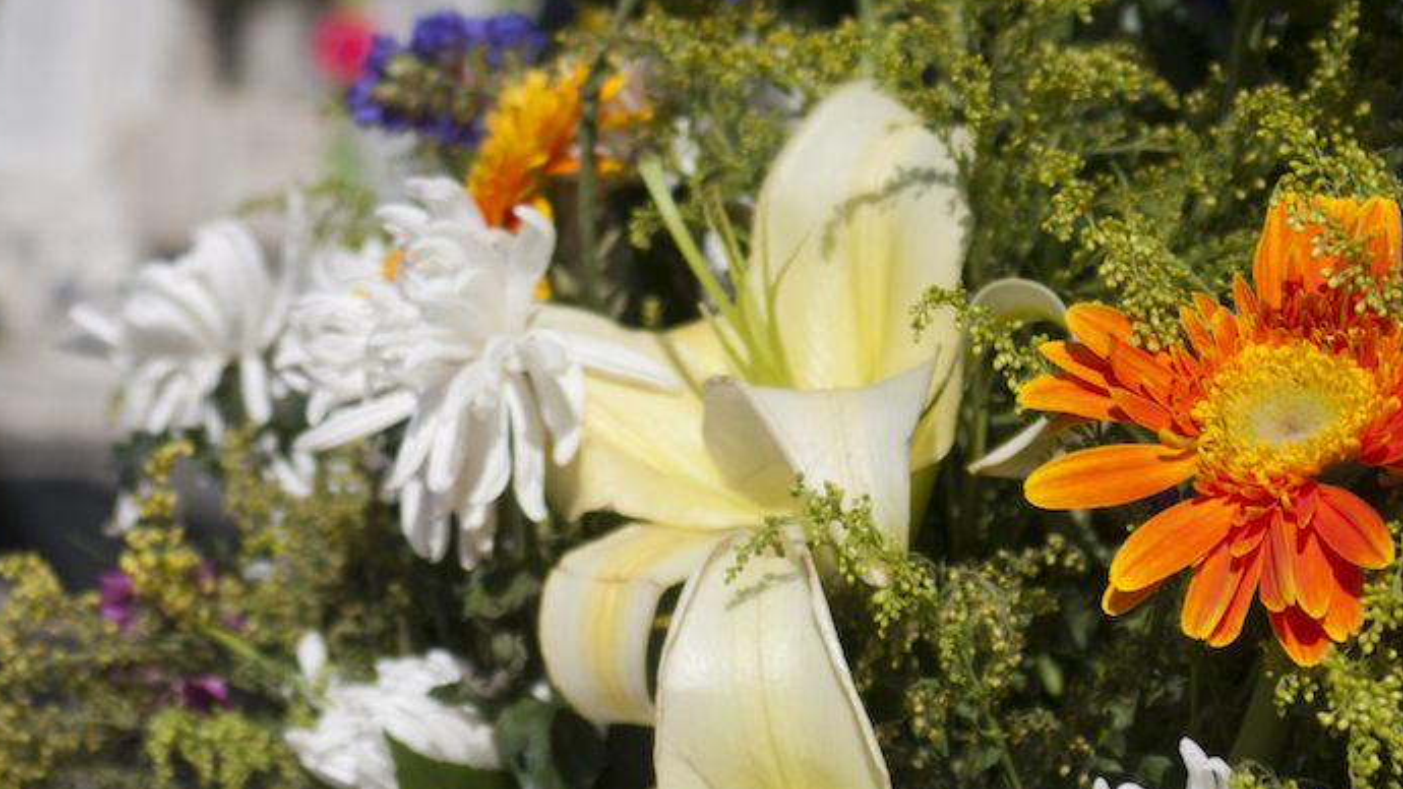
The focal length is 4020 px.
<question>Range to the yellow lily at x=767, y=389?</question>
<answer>90.1 centimeters</answer>
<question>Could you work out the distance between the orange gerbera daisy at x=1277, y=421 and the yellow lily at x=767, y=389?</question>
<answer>11.7 centimeters</answer>
